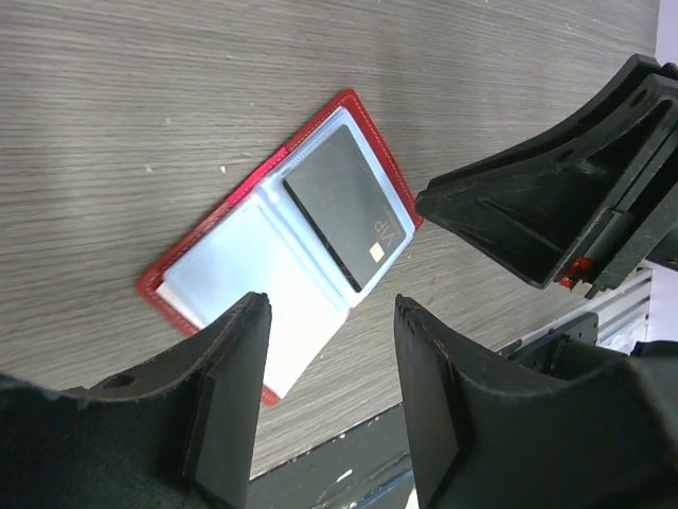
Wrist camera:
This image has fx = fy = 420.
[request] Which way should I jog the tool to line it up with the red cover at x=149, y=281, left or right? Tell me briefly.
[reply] Easy: left.
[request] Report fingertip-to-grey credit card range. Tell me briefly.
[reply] The grey credit card is 10.1 cm away.
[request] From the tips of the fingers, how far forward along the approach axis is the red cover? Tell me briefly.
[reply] Still 2.9 cm.
